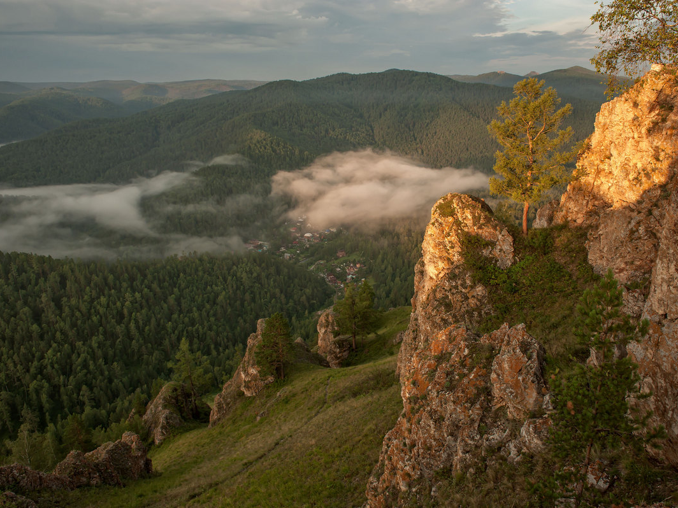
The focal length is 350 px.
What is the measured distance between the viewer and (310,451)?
29.4 m

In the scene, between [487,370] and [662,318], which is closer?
[662,318]

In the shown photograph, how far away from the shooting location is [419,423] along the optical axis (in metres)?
18.0

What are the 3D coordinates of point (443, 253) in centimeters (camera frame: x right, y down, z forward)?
(1064, -2, 3526)

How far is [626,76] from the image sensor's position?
1954 centimetres

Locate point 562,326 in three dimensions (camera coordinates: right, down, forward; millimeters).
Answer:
(15435, 4994, 23725)

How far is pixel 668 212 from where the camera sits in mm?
13602

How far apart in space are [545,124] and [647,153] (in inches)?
339

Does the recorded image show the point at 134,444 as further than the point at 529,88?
Yes

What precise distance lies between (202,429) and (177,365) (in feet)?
37.9

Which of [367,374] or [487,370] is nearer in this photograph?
[487,370]

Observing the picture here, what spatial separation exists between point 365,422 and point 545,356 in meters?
19.0

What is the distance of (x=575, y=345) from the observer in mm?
18615

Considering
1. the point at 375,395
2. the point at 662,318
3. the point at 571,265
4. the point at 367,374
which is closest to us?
the point at 662,318

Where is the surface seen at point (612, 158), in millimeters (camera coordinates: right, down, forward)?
(20393, -7079, 25436)

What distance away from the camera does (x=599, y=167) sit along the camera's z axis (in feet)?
87.2

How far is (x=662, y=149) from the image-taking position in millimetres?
21762

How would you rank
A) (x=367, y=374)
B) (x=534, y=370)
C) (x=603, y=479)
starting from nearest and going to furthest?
(x=603, y=479) < (x=534, y=370) < (x=367, y=374)

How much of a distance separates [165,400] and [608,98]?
6994 cm

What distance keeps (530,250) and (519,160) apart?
26.4 ft

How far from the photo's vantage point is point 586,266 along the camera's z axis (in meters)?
26.0

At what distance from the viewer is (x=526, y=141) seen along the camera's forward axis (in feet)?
100

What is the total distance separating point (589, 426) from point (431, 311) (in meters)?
24.4
